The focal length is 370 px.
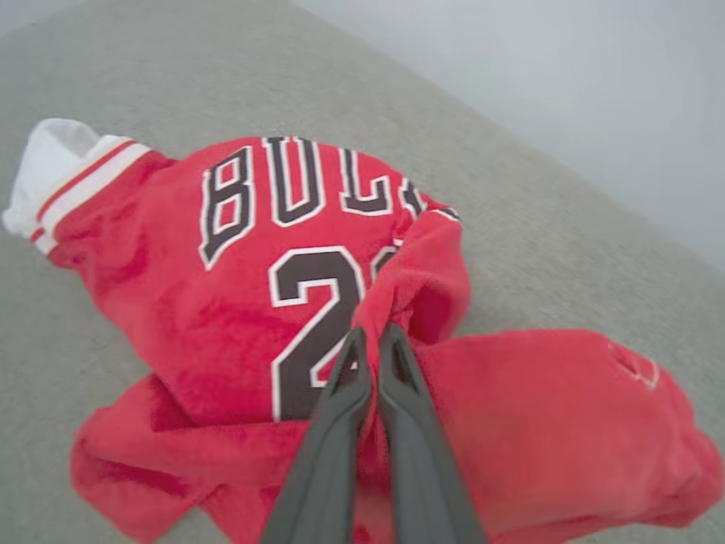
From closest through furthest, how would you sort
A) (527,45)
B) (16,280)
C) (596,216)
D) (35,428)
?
(35,428) → (16,280) → (596,216) → (527,45)

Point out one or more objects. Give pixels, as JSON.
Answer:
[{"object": "garment", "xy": [306, 301]}]

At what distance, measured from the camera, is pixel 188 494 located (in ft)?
0.56

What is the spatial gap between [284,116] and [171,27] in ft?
0.66

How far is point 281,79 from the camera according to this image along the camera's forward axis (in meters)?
0.36

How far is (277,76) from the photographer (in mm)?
359

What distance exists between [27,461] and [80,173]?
159 millimetres

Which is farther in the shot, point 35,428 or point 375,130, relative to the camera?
point 375,130

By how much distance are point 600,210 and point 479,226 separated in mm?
116

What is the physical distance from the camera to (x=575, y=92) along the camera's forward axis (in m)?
0.37

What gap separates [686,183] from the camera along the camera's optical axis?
1.186 feet

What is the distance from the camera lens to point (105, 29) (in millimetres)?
388

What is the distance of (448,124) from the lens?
345 mm

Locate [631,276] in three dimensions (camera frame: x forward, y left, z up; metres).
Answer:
(0.274, -0.200, -0.003)

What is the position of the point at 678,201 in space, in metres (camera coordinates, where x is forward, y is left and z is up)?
(0.376, -0.326, 0.073)

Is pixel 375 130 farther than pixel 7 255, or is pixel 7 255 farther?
pixel 375 130

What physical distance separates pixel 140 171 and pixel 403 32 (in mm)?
370

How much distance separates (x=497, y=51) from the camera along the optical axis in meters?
0.40
